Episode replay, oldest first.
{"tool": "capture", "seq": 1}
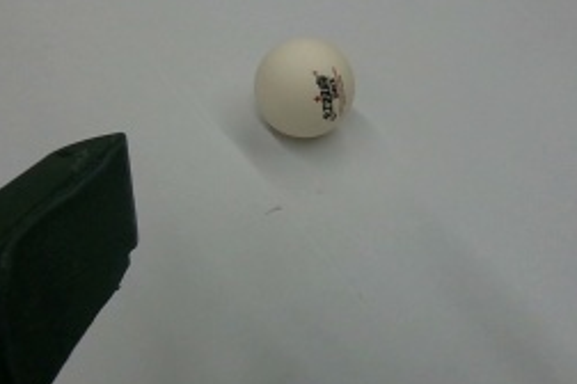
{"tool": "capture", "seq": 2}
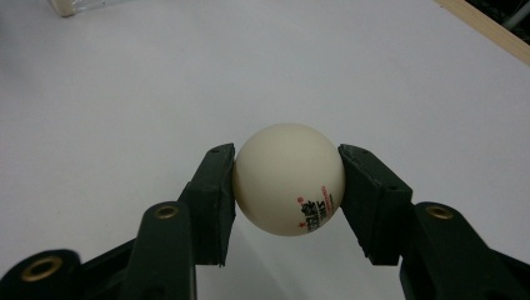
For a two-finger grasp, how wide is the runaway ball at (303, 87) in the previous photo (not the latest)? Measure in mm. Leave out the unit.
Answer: 37
